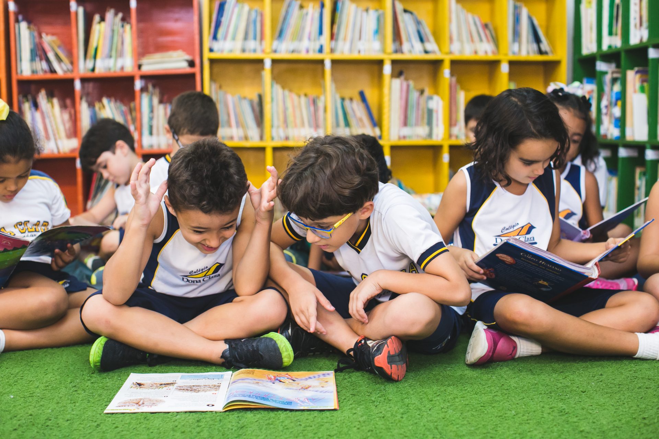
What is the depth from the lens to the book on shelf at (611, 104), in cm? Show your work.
Edge pixels: (611, 68), (610, 138)
Physical size parallel to the image plane ≈ 37.0 cm
Size in the image = sqrt((611 - 610)^2 + (138 - 68)^2) = 70 px
Focal length ≈ 540 px
Depth = focal length * physical size / size in the image = 540 * 37.0 / 70 = 285.4 cm
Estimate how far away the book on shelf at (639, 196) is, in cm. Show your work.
Edge pixels: (640, 166), (639, 225)
Physical size parallel to the image plane ≈ 30.5 cm
Size in the image = sqrt((640 - 639)^2 + (225 - 166)^2) = 59 px
Depth = focal length * physical size / size in the image = 540 * 30.5 / 59 = 279.2 cm
